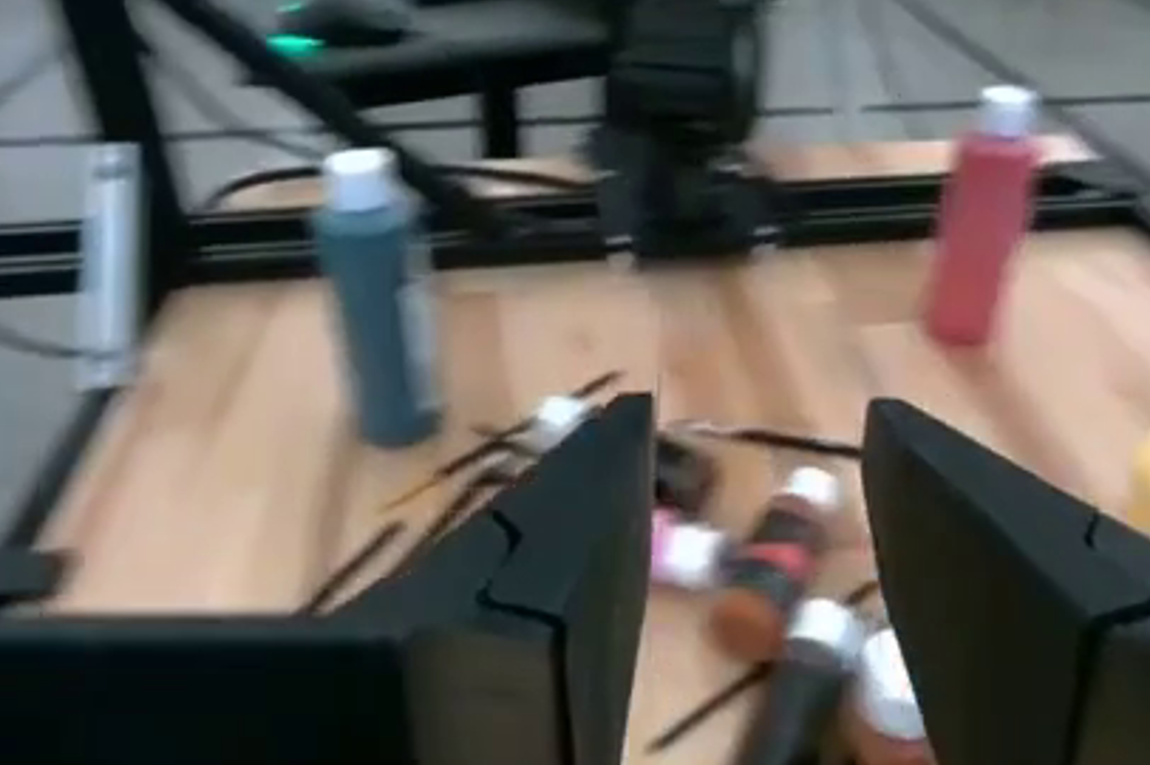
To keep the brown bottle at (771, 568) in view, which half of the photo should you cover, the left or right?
Left

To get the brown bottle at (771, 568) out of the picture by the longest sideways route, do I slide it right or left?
Left

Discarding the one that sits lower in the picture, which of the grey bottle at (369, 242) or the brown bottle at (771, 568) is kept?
The grey bottle

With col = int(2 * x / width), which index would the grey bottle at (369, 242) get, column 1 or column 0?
Column 0

